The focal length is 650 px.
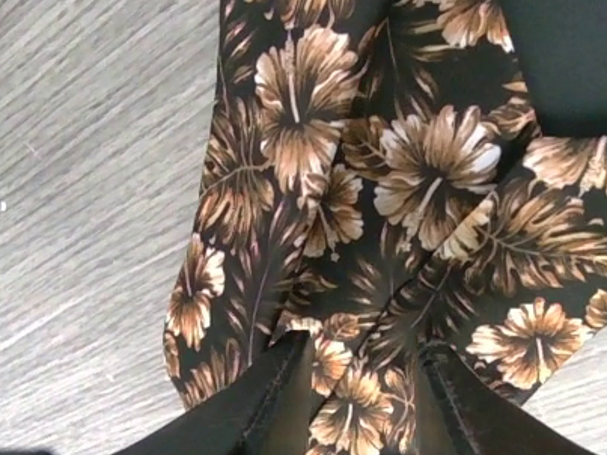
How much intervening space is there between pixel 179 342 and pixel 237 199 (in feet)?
0.147

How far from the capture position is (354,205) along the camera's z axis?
135 mm

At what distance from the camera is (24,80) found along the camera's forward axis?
0.159 metres

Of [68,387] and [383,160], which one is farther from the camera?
[68,387]

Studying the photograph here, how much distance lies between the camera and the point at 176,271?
17.0cm

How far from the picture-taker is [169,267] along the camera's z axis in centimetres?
17.0

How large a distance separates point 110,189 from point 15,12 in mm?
43

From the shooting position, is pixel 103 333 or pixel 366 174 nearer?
pixel 366 174

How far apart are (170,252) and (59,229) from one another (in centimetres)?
3.2

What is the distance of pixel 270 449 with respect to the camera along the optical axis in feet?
0.287

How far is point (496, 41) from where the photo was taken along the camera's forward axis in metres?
0.113

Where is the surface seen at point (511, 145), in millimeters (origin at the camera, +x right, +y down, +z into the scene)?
(38, -15, 118)

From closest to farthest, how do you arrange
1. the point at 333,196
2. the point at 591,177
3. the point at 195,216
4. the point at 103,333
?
the point at 591,177, the point at 333,196, the point at 195,216, the point at 103,333

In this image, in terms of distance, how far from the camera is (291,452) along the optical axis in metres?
0.108

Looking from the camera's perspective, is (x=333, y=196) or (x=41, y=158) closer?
(x=333, y=196)

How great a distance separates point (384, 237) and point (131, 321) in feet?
0.276

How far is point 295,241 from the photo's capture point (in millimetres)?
130

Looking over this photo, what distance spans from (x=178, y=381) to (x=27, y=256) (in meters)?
0.057

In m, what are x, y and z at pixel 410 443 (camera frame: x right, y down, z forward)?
(0.027, 0.054, 0.159)

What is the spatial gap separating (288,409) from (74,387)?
12.4 cm

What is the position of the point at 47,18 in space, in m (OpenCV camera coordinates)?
(-0.055, -0.045, 0.149)

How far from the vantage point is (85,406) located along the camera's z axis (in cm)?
21.1

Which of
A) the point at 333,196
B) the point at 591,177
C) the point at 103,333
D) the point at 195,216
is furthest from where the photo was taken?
the point at 103,333
